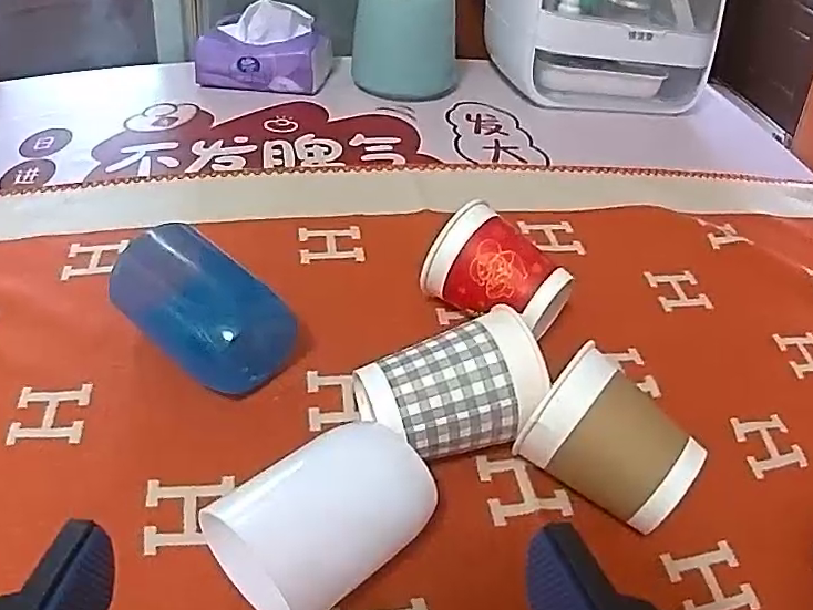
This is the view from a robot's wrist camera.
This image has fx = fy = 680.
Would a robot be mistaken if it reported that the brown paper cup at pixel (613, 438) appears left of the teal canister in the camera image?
yes
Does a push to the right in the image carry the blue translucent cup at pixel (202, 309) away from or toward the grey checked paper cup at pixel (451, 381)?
toward
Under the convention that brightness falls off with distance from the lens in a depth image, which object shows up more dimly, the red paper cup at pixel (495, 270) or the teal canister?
the teal canister
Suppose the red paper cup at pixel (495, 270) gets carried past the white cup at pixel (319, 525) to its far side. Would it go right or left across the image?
left
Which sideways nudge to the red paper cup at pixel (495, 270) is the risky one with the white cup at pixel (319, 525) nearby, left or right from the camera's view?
left
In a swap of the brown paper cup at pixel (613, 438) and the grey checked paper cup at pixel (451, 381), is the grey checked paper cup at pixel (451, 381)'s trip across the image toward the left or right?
right
